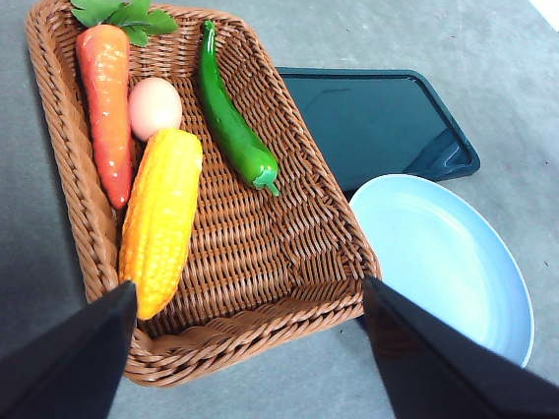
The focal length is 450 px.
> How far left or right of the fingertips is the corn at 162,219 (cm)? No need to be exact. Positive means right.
-6
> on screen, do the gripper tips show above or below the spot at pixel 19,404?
above
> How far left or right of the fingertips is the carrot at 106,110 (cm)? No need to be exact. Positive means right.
-11
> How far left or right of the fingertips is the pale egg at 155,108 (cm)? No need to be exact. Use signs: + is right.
-8
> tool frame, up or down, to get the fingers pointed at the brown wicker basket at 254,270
down
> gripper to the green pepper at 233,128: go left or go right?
left
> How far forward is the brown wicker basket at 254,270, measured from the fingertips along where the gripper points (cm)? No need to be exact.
20
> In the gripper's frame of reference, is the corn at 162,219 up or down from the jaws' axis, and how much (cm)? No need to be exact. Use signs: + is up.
-5
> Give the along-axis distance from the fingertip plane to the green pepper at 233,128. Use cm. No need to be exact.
27
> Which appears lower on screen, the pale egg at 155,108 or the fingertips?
the fingertips
